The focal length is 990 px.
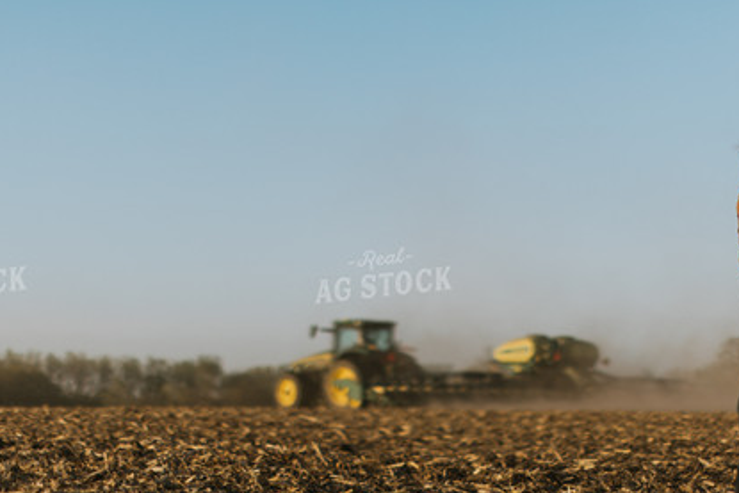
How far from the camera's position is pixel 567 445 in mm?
10227

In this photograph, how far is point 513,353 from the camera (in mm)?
25342

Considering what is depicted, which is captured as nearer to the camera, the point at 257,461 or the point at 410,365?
the point at 257,461

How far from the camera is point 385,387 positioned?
73.8 feet

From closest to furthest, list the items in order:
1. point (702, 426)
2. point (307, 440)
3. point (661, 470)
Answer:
1. point (661, 470)
2. point (307, 440)
3. point (702, 426)

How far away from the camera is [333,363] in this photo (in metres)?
23.6

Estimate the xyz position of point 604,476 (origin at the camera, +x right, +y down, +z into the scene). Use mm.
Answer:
(1855, 1816, 7654)

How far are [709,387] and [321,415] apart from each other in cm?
1400

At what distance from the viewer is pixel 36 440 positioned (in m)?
10.2

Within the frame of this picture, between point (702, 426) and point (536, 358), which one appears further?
point (536, 358)

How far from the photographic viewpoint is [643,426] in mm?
13485

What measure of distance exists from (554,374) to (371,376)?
191 inches

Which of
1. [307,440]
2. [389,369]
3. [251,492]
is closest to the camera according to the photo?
[251,492]

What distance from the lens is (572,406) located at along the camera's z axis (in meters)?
23.9

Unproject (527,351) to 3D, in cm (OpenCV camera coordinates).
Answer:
(403, 268, 2484)

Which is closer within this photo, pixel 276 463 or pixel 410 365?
pixel 276 463

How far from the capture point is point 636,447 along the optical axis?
9.90 metres

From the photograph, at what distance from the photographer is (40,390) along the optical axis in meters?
33.1

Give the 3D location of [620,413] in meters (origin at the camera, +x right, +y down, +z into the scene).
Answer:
(4.56, 3.05, 17.62)

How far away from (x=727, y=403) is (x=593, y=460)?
58.4ft

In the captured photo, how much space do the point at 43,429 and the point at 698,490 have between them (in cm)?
766

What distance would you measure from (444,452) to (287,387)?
1550 cm

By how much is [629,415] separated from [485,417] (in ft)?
8.82
